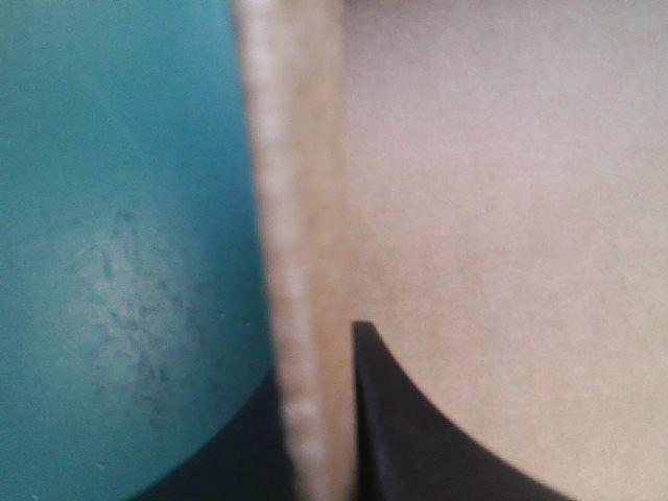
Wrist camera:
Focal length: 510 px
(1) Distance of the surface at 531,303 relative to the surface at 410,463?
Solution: 10.4 cm
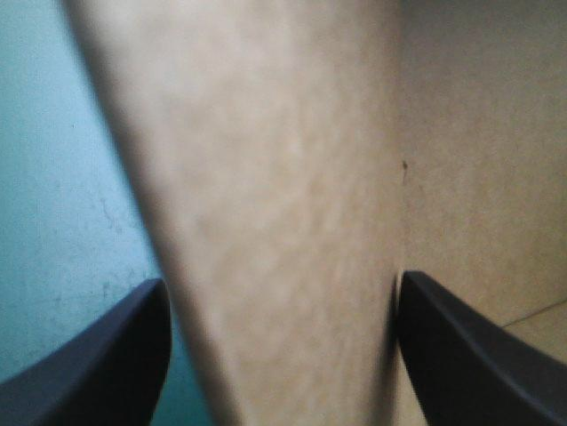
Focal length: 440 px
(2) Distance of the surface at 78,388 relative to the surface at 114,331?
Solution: 1.8 cm
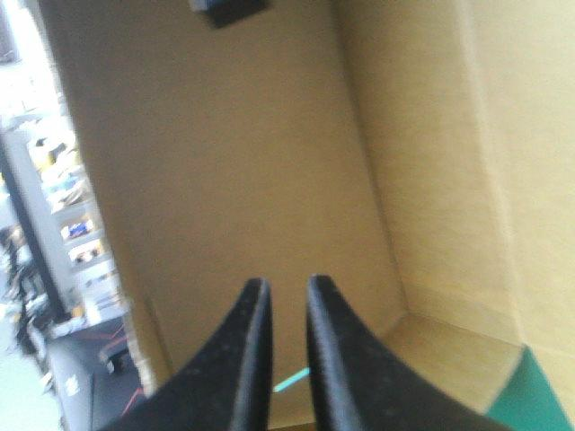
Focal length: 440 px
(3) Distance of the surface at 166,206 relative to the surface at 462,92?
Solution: 15.5 cm
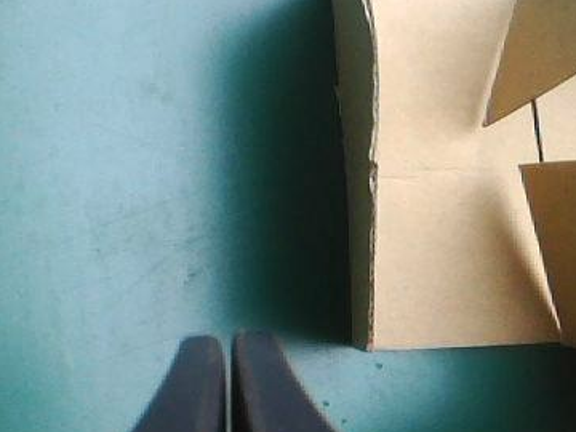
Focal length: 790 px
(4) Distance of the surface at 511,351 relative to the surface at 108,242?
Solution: 18.9 cm
